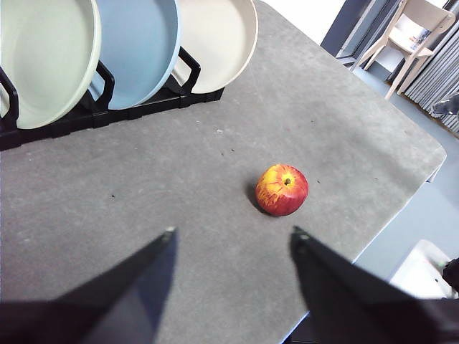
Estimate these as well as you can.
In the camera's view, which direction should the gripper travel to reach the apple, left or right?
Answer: right
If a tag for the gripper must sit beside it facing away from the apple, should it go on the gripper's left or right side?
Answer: left
